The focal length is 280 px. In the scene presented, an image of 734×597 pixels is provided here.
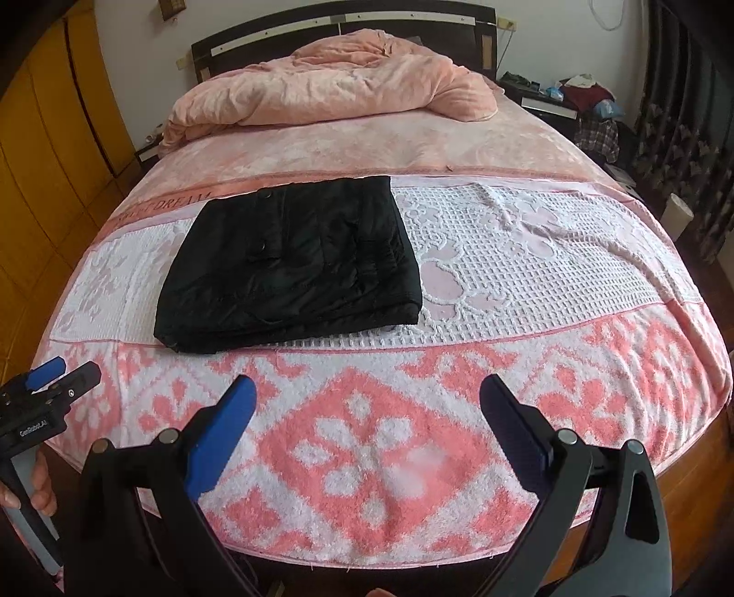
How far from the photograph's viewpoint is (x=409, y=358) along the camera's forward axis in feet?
0.966

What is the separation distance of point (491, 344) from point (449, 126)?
68.9 cm

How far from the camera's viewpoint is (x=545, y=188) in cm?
47.1

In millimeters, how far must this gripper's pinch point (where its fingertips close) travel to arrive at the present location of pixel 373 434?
150

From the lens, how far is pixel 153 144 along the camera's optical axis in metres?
1.221

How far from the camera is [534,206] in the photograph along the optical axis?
0.431 meters

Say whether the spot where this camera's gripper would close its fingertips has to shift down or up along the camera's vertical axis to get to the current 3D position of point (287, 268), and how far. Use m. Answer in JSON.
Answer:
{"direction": "up", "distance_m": 0.071}

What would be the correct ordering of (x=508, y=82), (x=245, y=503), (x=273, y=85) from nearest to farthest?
(x=245, y=503) < (x=273, y=85) < (x=508, y=82)

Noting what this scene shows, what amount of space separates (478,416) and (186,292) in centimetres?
34.3

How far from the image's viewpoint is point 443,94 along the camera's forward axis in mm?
704

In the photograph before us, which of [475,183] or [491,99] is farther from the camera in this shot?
[491,99]

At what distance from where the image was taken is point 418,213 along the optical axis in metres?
0.433

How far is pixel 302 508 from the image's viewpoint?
20.2 cm

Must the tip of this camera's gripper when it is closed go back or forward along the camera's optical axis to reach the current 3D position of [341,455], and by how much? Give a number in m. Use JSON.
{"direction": "forward", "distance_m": 0.109}

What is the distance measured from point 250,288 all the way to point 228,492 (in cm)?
21.5

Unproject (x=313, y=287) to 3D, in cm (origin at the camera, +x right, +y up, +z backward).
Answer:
(-5.5, 1.4, -27.6)

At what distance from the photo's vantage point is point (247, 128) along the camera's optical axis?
0.851 metres

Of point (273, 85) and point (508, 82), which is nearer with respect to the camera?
point (273, 85)

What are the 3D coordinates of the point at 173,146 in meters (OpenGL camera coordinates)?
(-0.912, 0.722, -0.931)

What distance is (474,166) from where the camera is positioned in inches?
20.82

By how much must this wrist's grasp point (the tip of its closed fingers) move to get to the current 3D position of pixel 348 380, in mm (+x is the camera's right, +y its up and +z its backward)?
(-21, -45, -156)

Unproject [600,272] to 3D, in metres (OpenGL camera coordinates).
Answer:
(0.367, 0.046, -0.332)

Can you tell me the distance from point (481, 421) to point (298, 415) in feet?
0.605

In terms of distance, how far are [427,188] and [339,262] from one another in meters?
0.285

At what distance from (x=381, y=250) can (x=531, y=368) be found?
0.211 m

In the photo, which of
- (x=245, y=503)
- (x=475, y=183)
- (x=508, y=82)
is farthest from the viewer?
(x=508, y=82)

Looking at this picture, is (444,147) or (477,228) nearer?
(477,228)
